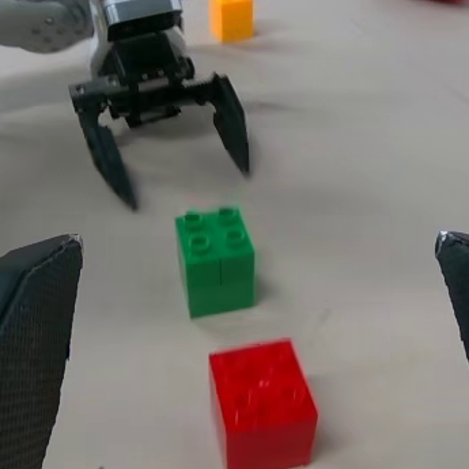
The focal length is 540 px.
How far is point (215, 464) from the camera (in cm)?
18.7
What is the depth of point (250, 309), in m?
0.241
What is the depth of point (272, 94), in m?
0.394
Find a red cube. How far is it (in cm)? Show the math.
Pixel: (260, 407)
Edges: (219, 417), (313, 400)
Span in the image = sqrt((313 - 219)^2 + (417 - 400)^2) = 96 px
True span: about 2.9 cm
Depth = focal length * true span / span in the image = 540 * 2.9 / 96 = 16.3 cm
